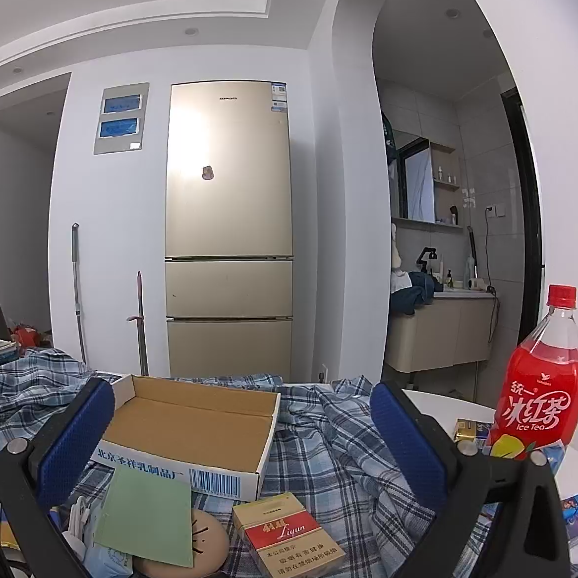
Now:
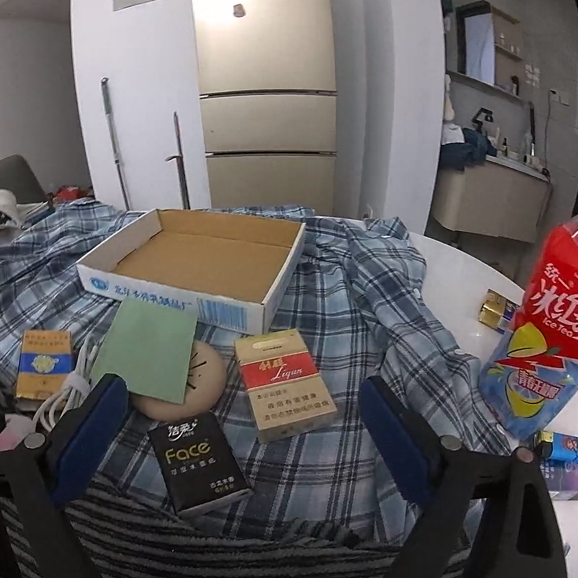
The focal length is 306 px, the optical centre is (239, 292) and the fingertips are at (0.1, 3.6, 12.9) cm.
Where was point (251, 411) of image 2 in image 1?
[261, 568]
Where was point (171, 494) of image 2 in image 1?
out of view
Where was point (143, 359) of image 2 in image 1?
[146, 526]
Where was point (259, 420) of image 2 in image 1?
[274, 574]
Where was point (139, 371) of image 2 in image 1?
[144, 537]
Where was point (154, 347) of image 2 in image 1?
[154, 515]
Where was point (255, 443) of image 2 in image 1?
out of view
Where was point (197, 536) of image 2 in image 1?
out of view
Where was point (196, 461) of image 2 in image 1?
out of view
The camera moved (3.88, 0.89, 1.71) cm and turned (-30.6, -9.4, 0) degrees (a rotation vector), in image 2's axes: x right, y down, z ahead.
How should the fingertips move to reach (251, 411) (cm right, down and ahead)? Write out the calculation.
In image 1: (261, 568)
Lens distortion: too large to triangulate
Estimated depth: about 20.3 cm
Right of the camera: about 0.8 cm
Down from the camera: about 8.4 cm
From the fingertips = (right, down, depth) - fingertips = (0.8, 8.4, 20.3) - (0.1, 3.6, 12.9) = (0.7, 4.8, 7.4) cm
Is that point where the fingertips would close? no
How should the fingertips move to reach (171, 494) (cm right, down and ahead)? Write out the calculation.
In image 1: out of view, so can't triangulate
Estimated depth: about 14.8 cm
Right of the camera: about -4.0 cm
Down from the camera: about 11.9 cm
From the fingertips = (right, down, depth) - fingertips = (-4.0, 11.9, 14.8) - (0.1, 3.6, 12.9) = (-4.1, 8.3, 1.9) cm
Is that point where the fingertips would close? no
